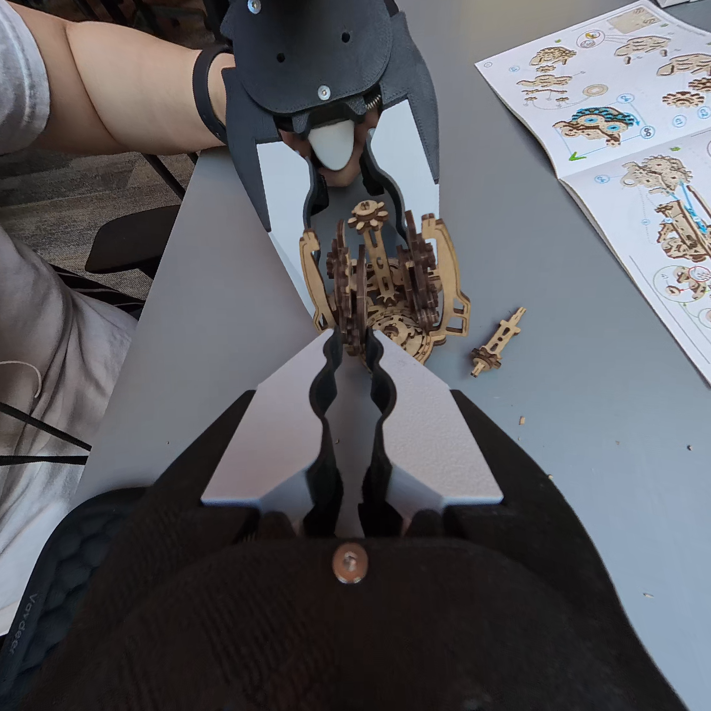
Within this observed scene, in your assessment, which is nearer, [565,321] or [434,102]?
[434,102]

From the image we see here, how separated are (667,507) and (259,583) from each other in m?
0.176

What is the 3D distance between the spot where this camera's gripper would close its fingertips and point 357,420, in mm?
55

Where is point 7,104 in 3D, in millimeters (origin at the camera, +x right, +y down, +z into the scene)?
(-277, -200, 237)

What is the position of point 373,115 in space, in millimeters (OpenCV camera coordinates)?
(10, -133, 166)

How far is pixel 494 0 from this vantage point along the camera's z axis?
0.942 ft

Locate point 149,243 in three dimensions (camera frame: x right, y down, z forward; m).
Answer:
(-0.296, -0.160, 0.429)

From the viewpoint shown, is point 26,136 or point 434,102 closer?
point 434,102

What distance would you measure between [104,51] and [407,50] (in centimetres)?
28.9

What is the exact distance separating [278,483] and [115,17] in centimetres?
332.4

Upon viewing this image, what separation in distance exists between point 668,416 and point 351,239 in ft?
0.679

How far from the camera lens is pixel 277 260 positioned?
229mm

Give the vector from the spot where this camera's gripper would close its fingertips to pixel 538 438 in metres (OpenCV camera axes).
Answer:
(0.094, 0.055, -0.003)

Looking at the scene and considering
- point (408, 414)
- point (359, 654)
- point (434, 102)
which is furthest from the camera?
point (434, 102)

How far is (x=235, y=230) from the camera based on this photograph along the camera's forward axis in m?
0.250

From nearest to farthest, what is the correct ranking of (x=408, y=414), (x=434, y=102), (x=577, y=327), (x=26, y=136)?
(x=408, y=414), (x=434, y=102), (x=577, y=327), (x=26, y=136)

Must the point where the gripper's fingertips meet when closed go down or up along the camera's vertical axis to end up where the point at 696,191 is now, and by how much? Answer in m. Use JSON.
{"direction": "up", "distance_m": 0.084}

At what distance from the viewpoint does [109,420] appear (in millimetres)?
207

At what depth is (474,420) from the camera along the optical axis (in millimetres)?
83

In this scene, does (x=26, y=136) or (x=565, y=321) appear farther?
(x=26, y=136)

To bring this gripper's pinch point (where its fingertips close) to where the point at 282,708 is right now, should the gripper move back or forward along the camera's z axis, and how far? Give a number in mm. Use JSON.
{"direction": "back", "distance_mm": 116}

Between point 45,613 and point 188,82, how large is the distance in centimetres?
36.0

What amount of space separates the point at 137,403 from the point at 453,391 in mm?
217

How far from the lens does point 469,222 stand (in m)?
0.204

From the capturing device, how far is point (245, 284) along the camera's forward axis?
22.7 centimetres

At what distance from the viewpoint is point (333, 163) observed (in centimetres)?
17.9

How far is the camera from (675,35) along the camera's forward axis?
0.220m
